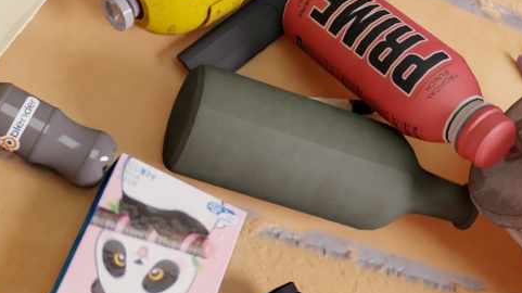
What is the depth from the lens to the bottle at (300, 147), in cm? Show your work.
Edge pixels: (169, 117), (478, 213)
Real span parallel to the image plane ≈ 20.7 cm
Span in pixels = sqrt((478 - 169)^2 + (213 - 117)^2) = 324 px
Focal length ≈ 1000 px
Depth = focal length * real span / span in pixels = 1000 * 20.7 / 324 = 63.9 cm
